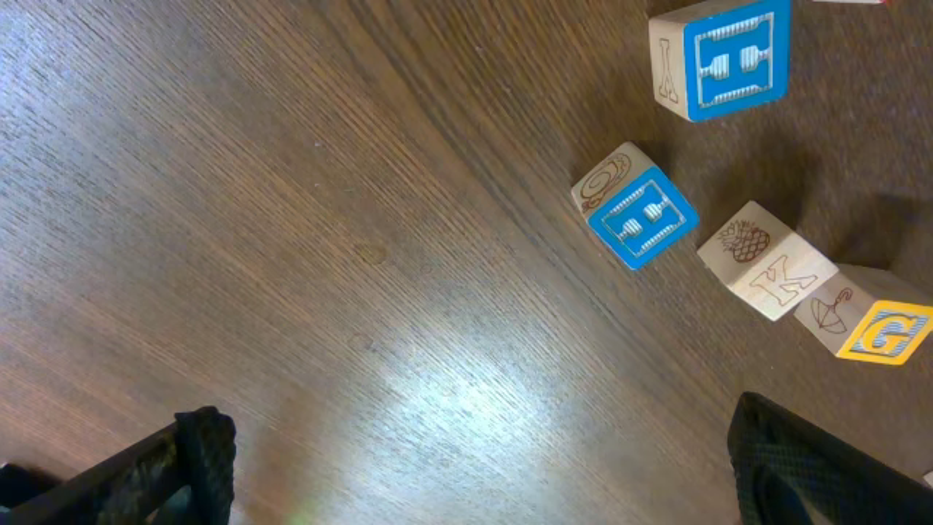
Operator: Is the cube @ 866,312 right of the claw? Reply YES or NO.
Robot: YES
Operator: Please determine whether the plain wooden block @ 766,263 exceeds 10 centimeters in straight-line distance from the gripper's fingertips. Reply YES or NO.
Robot: YES
